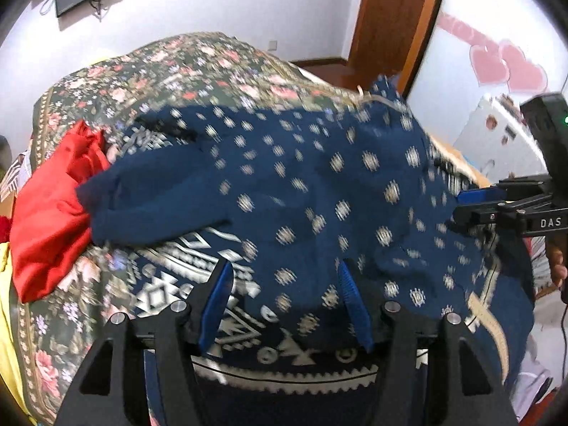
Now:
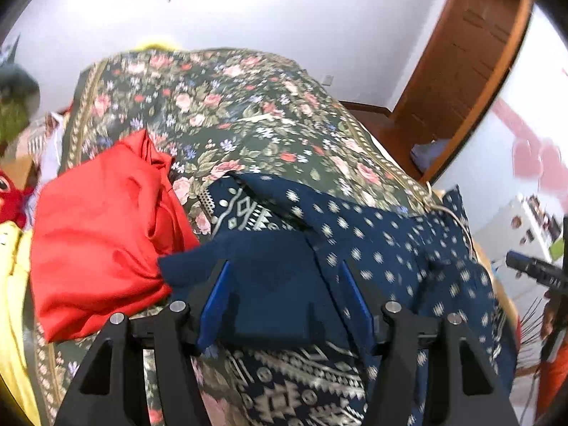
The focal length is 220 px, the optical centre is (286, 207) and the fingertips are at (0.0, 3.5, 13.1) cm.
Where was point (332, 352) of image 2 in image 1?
[216, 238]
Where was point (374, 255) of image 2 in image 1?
[263, 138]
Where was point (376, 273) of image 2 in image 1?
[262, 152]
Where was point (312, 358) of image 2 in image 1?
[192, 247]
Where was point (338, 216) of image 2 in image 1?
[225, 118]
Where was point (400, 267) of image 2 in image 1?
[299, 145]
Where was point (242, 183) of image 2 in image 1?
[144, 122]
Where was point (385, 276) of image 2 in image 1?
[273, 152]
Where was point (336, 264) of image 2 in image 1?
[218, 154]
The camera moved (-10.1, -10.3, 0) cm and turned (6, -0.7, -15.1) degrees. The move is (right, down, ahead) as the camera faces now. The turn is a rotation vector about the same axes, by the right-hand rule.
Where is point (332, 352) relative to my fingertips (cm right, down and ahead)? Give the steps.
Match in image 1: (216, 238)
Lens distortion: too large to triangulate
Depth by eye ≈ 16.2 cm
Right of the camera ≈ 4.2 cm
Down from the camera ≈ 12.9 cm
From the fingertips = (right, down, depth) - fingertips = (4.2, 12.9, 16.2) - (0.0, 3.5, 13.1) = (4.2, 9.4, 3.1) cm
Between the fingers? no
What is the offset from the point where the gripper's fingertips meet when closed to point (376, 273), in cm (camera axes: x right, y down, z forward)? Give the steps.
Match in image 1: (262, 152)
Lens distortion: too large to triangulate
Depth by eye ≈ 20.7 cm
Right of the camera ≈ 9.3 cm
Down from the camera ≈ 6.8 cm
From the fingertips = (right, down, depth) - fingertips = (9.3, 6.8, 20.7) - (0.0, 3.5, 13.1) = (9.3, 3.3, 7.6) cm
Between the fingers? no
